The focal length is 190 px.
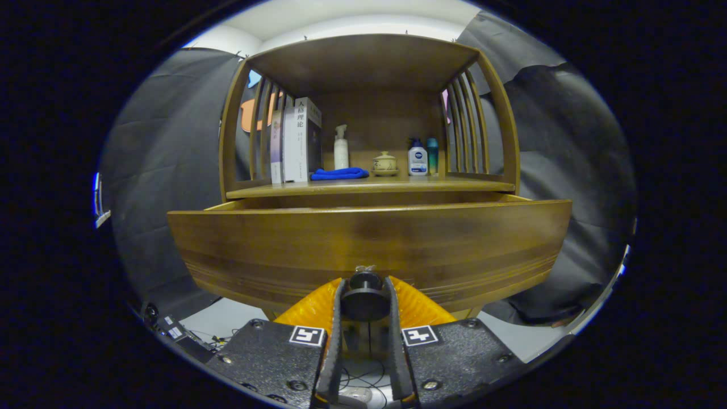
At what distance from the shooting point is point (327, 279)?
14.3cm

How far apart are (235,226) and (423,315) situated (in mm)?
163

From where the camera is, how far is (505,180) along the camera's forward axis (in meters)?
0.271

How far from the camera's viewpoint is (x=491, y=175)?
1.058 feet

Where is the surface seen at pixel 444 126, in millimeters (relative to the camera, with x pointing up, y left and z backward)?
(331, -259, -529)

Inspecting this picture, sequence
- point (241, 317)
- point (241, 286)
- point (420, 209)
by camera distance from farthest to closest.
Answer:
point (241, 317) > point (241, 286) > point (420, 209)

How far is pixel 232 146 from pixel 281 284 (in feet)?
1.051

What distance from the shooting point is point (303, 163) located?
434mm

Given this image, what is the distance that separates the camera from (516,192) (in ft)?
0.800

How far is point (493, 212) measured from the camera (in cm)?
12.9

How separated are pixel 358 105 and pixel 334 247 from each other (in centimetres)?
60.0

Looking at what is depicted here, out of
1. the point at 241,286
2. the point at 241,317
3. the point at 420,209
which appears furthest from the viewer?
the point at 241,317

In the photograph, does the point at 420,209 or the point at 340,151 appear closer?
the point at 420,209

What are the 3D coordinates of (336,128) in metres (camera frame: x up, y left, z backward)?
(0.310, 0.101, -0.539)

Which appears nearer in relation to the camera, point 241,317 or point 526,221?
point 526,221

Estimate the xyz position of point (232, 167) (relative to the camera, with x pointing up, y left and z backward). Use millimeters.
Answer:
(101, 266, -283)

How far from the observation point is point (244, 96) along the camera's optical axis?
76.2 cm

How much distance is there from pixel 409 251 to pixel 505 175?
284 millimetres

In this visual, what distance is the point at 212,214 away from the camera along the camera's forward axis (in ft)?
0.439

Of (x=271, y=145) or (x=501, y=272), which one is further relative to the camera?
(x=271, y=145)

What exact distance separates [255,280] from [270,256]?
44mm

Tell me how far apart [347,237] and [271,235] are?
64 millimetres

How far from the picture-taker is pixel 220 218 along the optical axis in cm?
13.4
